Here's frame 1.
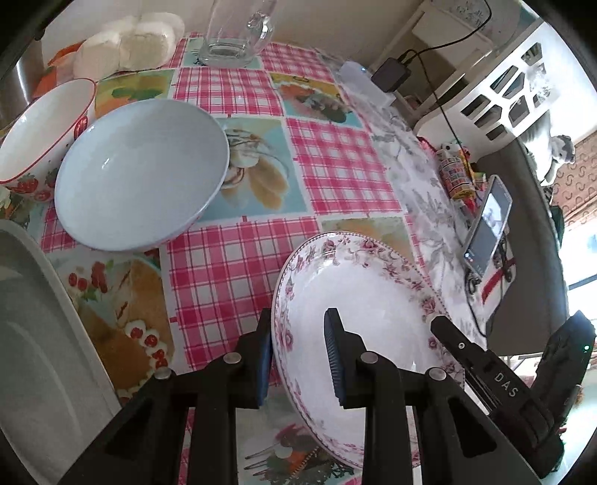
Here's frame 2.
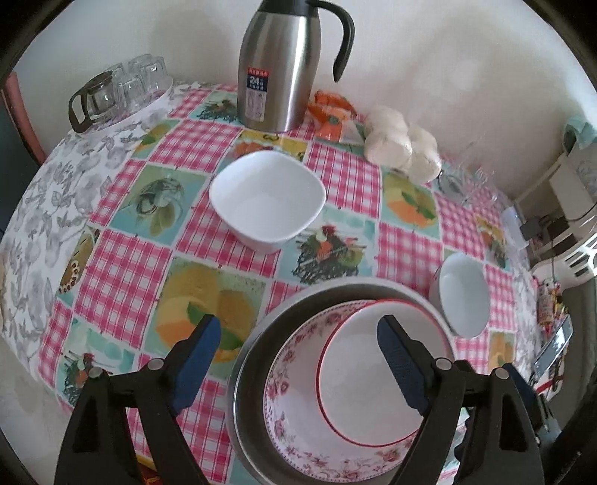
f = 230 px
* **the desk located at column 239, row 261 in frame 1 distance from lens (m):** 0.162
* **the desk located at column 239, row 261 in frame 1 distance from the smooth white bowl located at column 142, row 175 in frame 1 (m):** 0.095
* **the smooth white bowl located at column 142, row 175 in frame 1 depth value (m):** 0.123
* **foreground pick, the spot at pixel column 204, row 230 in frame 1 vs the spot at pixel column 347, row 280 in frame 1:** spot at pixel column 204, row 230 in frame 1
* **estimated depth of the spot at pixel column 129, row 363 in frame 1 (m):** 0.110
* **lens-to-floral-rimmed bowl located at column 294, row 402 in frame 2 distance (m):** 0.175
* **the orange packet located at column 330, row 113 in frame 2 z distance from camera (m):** 0.336
